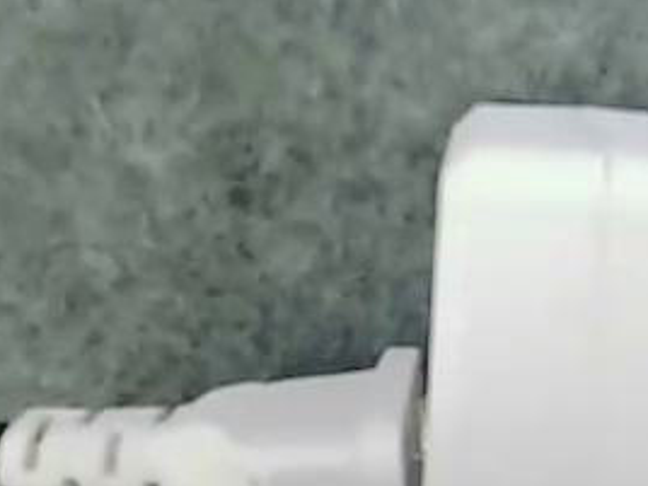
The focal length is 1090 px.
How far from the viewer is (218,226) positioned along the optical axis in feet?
0.513

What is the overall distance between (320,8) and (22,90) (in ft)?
0.136

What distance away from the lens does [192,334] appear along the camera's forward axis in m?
0.160

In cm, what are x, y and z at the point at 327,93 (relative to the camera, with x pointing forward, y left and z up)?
(15.0, -0.1, 2.0)

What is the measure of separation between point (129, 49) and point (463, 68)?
1.75 inches

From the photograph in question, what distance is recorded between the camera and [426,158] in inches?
5.88

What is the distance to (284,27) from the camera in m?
0.149

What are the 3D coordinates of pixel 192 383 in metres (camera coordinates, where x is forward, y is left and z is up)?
(0.162, 0.019, -0.020)

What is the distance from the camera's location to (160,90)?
153mm

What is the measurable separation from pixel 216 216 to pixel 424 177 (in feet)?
0.097

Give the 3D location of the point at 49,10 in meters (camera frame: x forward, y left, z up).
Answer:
(0.153, 0.035, 0.030)

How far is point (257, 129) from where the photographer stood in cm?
15.3

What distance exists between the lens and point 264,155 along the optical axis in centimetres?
15.3

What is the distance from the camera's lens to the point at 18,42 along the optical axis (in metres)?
0.155

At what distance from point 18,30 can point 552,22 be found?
7.1 centimetres

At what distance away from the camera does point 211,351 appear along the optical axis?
0.160 m
